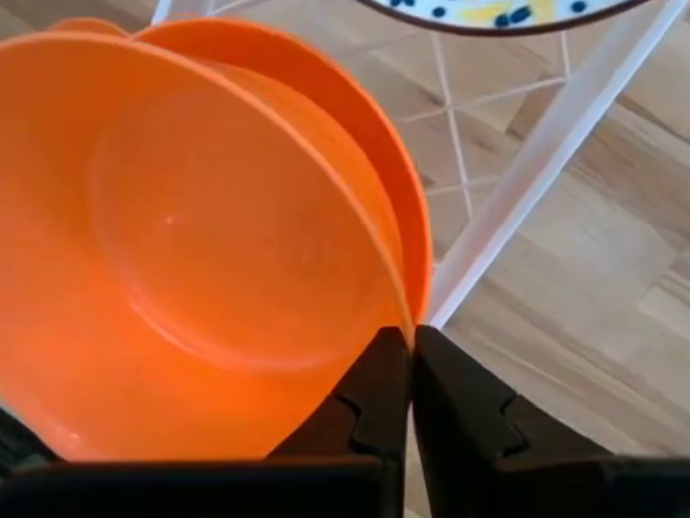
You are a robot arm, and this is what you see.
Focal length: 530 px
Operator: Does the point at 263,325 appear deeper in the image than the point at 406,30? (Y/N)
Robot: N
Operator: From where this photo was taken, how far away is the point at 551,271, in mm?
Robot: 311
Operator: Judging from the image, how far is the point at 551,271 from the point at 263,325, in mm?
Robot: 214
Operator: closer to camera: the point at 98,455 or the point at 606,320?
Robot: point at 98,455
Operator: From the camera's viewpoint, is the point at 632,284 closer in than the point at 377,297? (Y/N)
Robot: N
